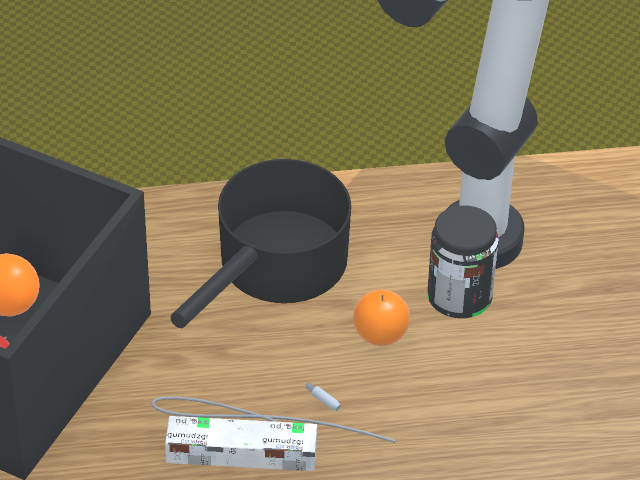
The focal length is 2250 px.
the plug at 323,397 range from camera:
2.75 m
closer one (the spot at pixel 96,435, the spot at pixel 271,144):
The spot at pixel 96,435
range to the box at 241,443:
2.66 m
